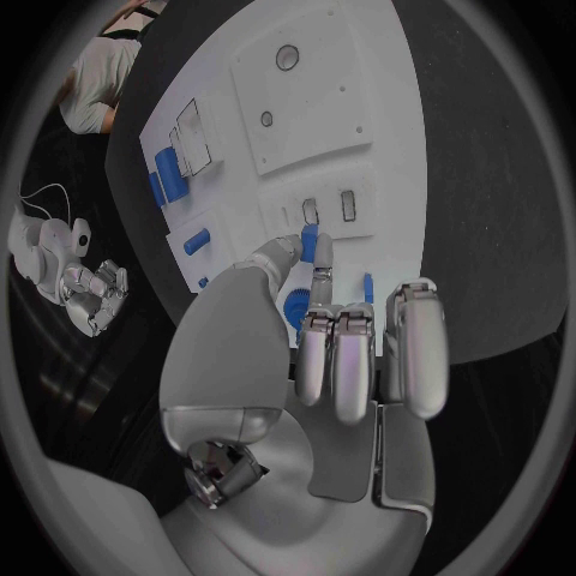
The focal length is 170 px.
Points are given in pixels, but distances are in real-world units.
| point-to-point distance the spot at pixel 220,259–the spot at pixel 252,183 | 3.9 in |
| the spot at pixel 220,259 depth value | 8.4 in |
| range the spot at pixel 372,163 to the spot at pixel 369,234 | 2.1 in |
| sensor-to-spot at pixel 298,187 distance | 5.5 in |
